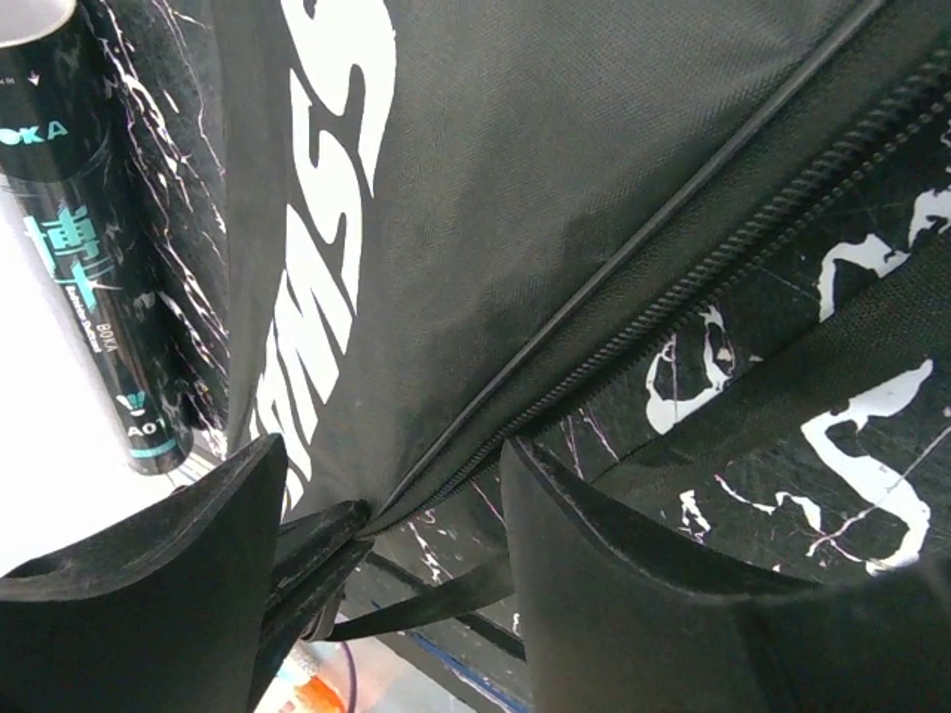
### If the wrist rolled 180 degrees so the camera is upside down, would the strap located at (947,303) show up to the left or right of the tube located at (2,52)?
Left.

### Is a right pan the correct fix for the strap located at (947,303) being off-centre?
Yes.

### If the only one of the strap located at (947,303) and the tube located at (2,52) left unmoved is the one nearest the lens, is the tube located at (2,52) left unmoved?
No.

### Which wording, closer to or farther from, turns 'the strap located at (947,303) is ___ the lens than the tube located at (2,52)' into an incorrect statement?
Farther from.

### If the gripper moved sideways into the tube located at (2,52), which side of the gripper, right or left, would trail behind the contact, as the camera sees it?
Right.

